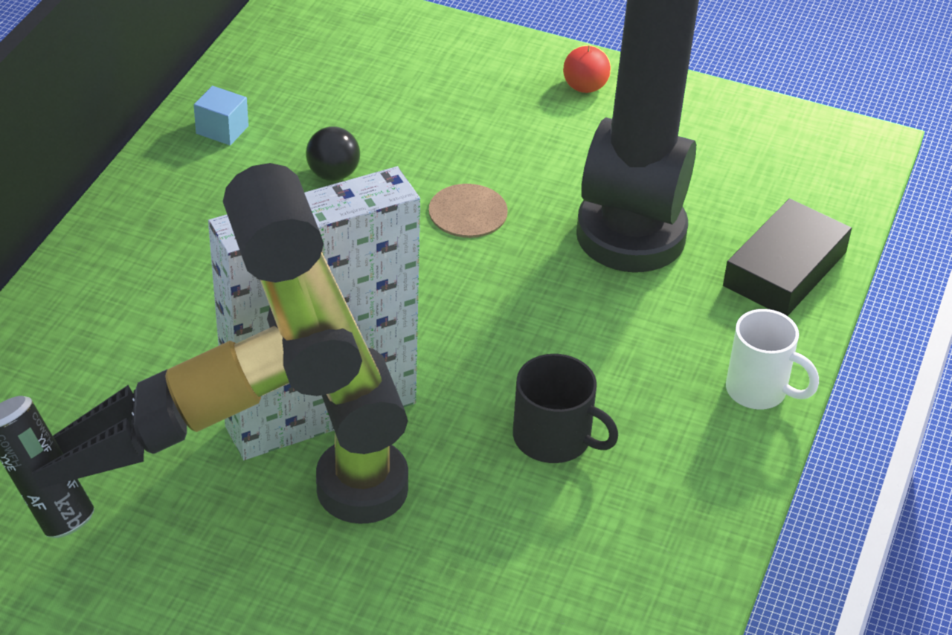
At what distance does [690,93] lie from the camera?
2.484 m

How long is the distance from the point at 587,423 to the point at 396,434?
0.762 feet

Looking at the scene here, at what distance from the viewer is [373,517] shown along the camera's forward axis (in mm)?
1934

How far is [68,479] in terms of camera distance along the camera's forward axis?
1.768m

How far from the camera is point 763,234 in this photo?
2.226 meters

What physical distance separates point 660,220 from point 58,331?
697 mm

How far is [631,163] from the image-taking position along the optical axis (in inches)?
84.71

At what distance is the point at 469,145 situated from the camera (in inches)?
94.09

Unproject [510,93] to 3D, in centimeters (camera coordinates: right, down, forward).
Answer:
(4.5, -29.2, 247.0)

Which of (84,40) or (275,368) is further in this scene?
(84,40)

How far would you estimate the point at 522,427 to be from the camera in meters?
1.998

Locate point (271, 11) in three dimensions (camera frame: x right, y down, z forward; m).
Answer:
(-0.278, -0.417, 2.581)

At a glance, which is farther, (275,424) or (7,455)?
(275,424)

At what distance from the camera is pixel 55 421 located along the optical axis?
6.657 ft

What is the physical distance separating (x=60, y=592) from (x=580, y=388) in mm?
580

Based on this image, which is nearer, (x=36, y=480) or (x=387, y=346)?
(x=36, y=480)

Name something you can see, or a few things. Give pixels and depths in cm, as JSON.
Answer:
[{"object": "coaster", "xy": [468, 210], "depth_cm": 229.3}, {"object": "box", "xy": [787, 257], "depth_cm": 219.8}]

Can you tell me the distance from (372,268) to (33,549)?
0.443 meters
